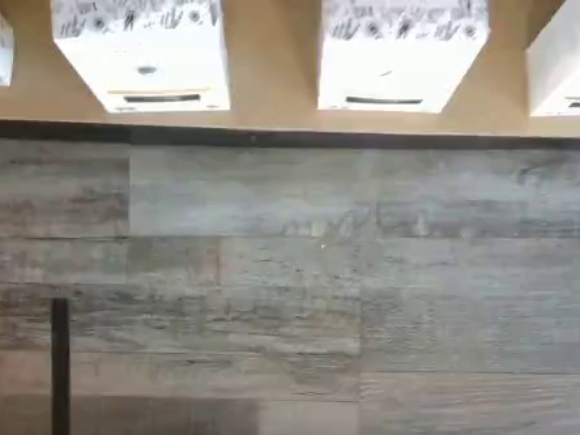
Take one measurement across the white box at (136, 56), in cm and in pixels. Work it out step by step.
Real size ≈ 12.5 cm
Opposite edges: (65, 56), (225, 56)
Apparent size = 225 - 65 = 160 px
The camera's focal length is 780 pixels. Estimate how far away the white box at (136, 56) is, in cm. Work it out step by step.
Distance from the camera = focal length * real size / apparent size = 780 * 12.5 / 160 = 60.9 cm
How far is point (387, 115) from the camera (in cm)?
76.8
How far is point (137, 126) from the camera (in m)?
0.78
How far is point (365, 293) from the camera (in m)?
0.84
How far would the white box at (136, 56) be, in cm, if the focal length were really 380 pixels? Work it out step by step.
Distance from the camera = focal length * real size / apparent size = 380 * 12.5 / 160 = 29.7 cm
